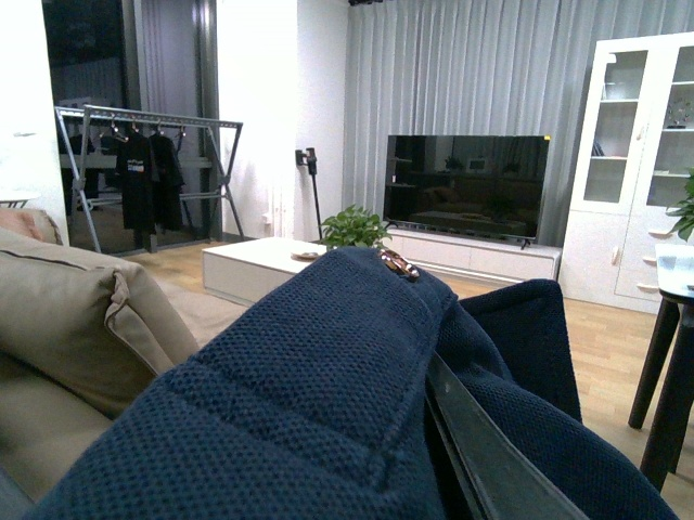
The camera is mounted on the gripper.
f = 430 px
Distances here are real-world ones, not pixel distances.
- the spot at (480, 444) → the spot at (50, 430) length: 64 cm
- deeper of the spot at (50, 430) and the spot at (303, 494): The spot at (50, 430)
- further back: the spot at (141, 278) or the spot at (480, 444): The spot at (141, 278)
- camera-to-spot at (22, 261) distance: 62 cm
- estimated 3D distance, the spot at (395, 307) to the spot at (22, 261): 72 cm
- distance between the spot at (303, 494) and the spot at (418, 326): 4 cm
